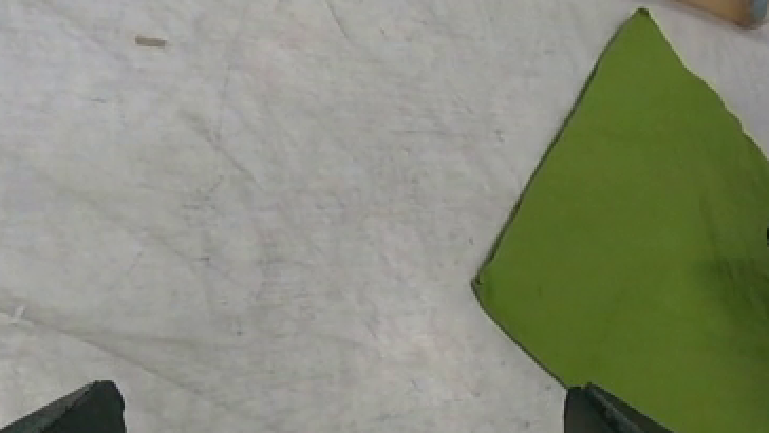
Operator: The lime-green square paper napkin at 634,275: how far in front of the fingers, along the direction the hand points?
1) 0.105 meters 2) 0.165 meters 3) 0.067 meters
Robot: 2
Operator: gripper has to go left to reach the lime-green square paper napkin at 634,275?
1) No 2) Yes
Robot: 1
